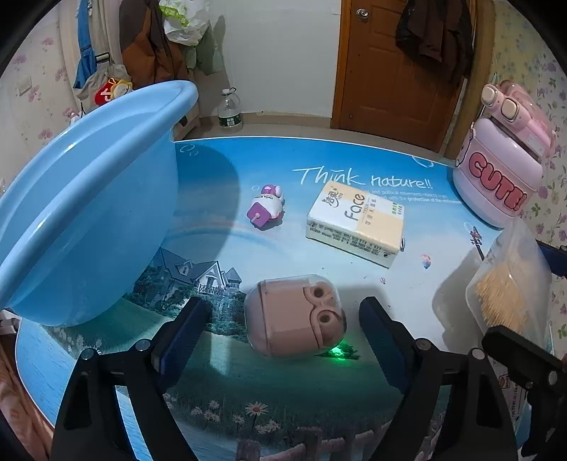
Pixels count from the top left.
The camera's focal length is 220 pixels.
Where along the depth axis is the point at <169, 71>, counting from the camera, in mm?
The depth is 681 mm.

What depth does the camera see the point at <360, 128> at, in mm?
The point at <360, 128> sits about 1344 mm away.

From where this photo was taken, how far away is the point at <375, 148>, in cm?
Close to 23.8 cm.

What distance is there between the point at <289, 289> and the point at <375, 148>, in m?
Close to 0.225 m.

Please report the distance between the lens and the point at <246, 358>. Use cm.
About 10.3 cm.

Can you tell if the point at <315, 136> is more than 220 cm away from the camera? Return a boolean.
False

